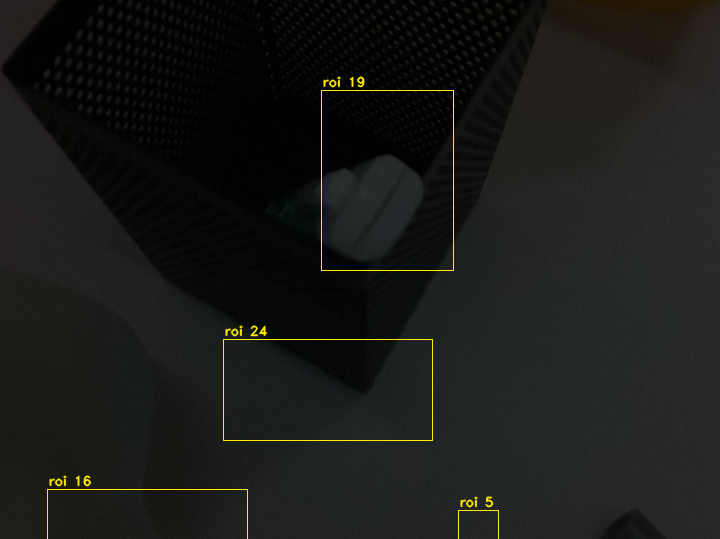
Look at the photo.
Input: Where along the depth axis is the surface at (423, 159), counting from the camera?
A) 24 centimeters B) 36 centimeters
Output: A
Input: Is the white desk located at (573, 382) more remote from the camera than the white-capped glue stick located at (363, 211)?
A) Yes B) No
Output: A
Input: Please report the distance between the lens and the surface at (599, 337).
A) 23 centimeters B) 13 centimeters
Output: A
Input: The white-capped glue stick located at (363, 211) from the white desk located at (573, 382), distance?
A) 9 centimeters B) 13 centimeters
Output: B
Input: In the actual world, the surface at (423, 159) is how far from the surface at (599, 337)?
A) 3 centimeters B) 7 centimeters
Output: B
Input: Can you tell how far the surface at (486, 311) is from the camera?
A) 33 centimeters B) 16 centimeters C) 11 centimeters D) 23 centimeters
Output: D
